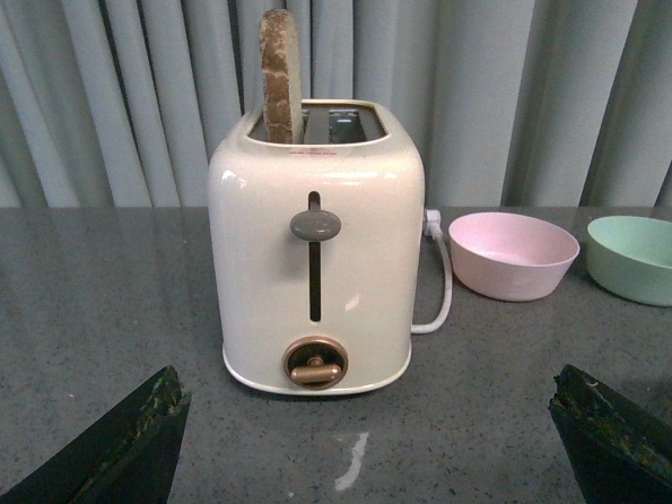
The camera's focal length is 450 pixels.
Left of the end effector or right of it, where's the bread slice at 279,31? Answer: left
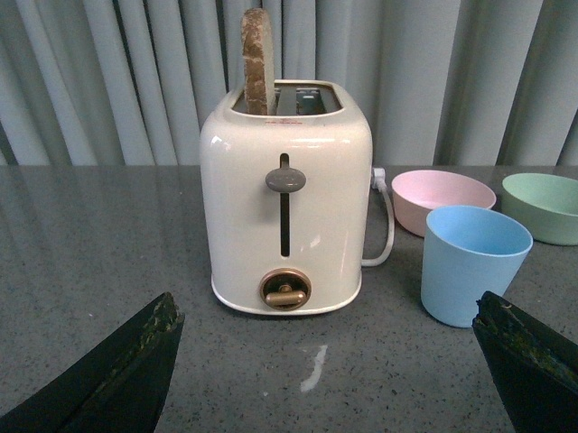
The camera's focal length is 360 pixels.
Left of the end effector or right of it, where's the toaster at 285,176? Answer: left
